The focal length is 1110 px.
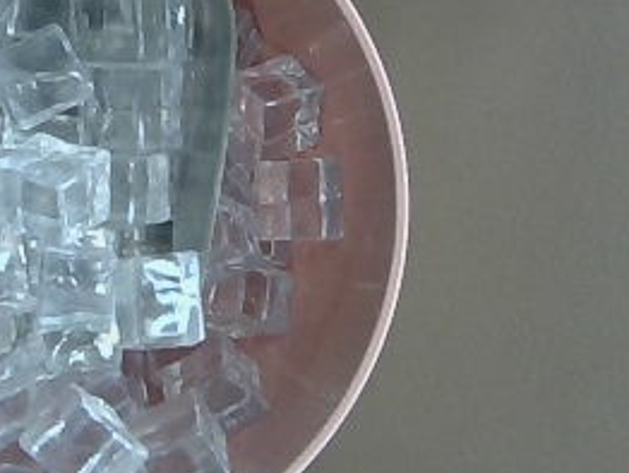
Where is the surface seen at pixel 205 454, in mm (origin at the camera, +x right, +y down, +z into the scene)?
(-30, 59, 312)

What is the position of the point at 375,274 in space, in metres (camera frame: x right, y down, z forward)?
(0.016, 0.010, 0.301)

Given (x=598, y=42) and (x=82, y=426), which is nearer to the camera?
(x=82, y=426)

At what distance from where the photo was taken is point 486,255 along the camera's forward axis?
394 mm

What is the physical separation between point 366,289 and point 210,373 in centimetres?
5.3

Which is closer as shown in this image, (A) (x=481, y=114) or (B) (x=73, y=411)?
(B) (x=73, y=411)

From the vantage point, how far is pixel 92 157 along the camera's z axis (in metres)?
0.280

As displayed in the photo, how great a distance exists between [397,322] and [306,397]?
8.7cm

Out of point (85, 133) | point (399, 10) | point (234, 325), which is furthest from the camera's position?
point (399, 10)

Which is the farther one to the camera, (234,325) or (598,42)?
(598,42)

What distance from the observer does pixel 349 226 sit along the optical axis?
0.324 m

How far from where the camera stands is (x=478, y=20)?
0.384 meters

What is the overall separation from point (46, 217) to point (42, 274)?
0.61 inches

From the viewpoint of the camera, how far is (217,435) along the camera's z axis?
317mm

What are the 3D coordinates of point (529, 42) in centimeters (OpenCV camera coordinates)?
(7.3, -6.7, 38.7)

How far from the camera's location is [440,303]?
15.53 inches

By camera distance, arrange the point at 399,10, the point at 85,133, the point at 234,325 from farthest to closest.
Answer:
the point at 399,10
the point at 234,325
the point at 85,133

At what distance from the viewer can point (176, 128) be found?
11.38 inches

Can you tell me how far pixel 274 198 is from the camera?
13.15 inches

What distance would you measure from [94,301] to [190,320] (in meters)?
0.025

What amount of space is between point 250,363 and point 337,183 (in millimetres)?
60

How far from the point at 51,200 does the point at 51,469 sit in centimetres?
7.2

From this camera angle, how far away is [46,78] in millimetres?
278
